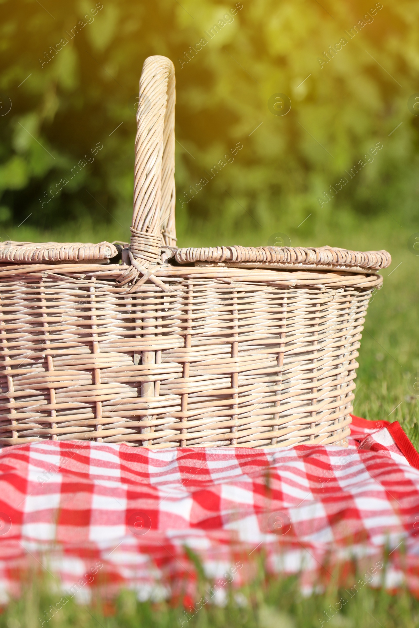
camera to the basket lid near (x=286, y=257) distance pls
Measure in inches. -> 27.0
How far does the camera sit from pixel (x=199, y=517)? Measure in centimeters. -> 59.6
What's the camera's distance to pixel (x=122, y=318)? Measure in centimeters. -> 67.8
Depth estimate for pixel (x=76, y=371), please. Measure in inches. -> 26.8
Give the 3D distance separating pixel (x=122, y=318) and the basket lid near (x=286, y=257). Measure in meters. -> 0.161
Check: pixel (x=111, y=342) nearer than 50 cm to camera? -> no
